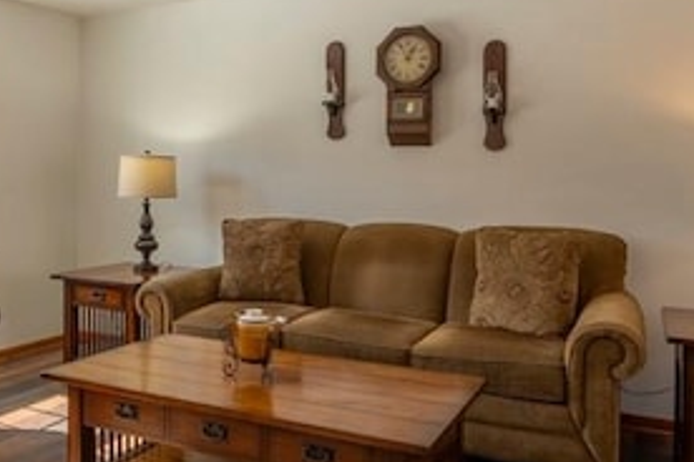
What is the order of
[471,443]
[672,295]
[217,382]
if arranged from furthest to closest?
[672,295], [471,443], [217,382]

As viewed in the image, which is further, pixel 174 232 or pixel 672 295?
pixel 174 232

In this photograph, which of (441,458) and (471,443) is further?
(471,443)

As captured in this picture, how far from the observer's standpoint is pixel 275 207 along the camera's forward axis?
4.57m

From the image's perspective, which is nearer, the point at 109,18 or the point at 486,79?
the point at 486,79

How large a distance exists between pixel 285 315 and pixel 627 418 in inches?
65.0

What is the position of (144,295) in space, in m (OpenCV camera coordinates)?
(-1.04, 0.33, 3.74)

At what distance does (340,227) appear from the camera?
4.27m

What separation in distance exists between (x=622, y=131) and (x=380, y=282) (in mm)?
1341

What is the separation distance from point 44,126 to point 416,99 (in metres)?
2.44

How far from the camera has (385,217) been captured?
4341mm

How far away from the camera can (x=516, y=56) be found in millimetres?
4055

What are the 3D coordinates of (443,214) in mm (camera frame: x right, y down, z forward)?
(481, -96, 4226)

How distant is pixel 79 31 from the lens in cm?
500

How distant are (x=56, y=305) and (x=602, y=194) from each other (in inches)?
132

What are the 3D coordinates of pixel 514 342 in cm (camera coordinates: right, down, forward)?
(64, 44, 330)

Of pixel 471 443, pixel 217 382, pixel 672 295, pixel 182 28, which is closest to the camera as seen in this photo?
pixel 217 382

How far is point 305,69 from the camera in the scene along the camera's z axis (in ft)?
14.6

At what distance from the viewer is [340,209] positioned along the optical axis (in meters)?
4.43

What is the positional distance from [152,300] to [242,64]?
5.52ft

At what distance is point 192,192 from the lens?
15.6 feet

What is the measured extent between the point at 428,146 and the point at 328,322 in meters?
1.21

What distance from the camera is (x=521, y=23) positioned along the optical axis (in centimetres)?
403
